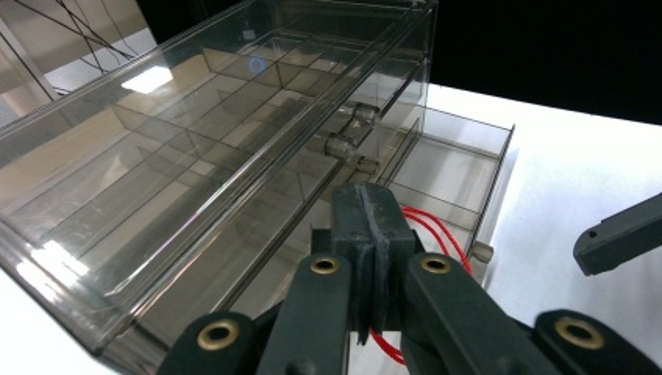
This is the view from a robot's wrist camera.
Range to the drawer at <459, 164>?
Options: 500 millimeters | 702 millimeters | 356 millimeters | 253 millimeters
253 millimeters
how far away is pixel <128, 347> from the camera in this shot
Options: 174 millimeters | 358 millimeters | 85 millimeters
85 millimeters
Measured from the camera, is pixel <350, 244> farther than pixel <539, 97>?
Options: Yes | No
No
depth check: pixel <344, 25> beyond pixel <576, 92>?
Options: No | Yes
No
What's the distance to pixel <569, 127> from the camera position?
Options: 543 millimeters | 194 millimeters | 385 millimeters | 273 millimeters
273 millimeters
